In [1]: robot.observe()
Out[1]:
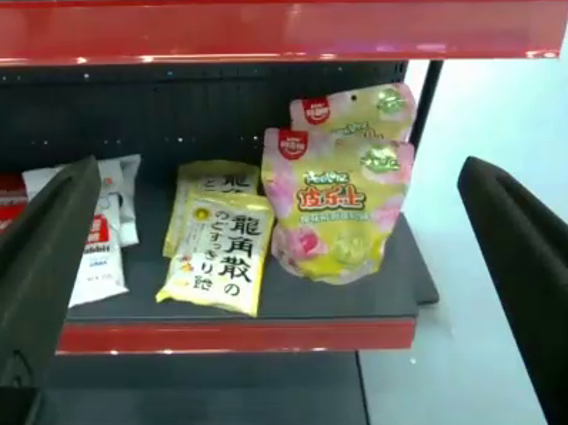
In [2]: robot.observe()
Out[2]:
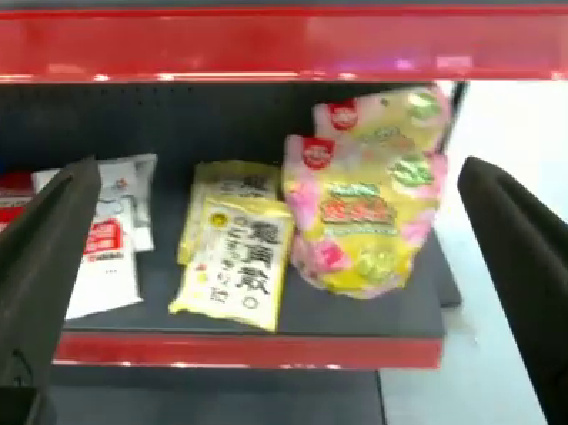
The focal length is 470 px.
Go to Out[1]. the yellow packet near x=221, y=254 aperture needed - 120mm
